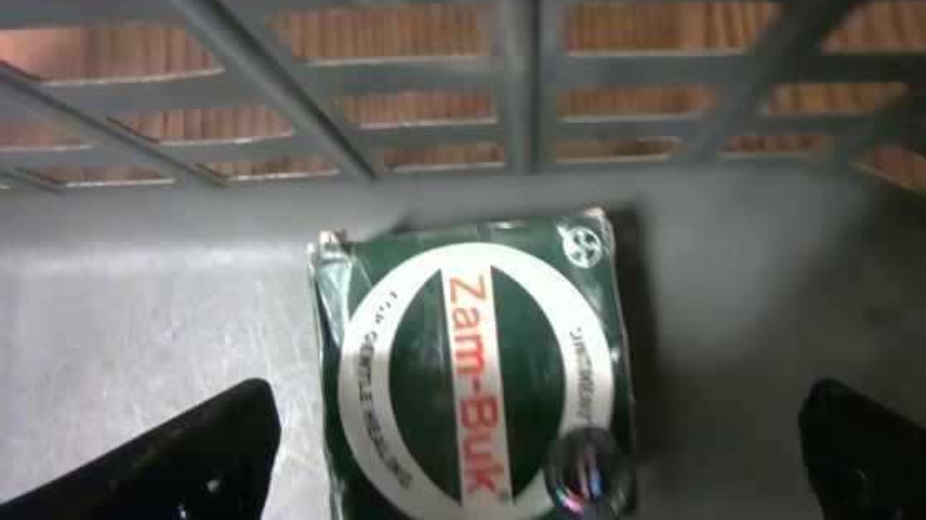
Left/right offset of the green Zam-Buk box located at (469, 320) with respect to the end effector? 1.2 cm to the left to line up with the green Zam-Buk box.
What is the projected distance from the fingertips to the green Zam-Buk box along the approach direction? Approx. 1.5 cm.
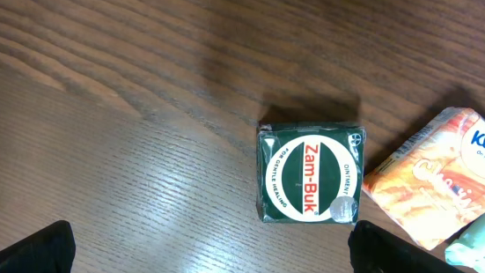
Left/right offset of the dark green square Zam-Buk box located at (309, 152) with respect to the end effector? 6.1 cm to the right to line up with the dark green square Zam-Buk box.
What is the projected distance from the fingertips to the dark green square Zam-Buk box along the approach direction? Approx. 8.0 cm.
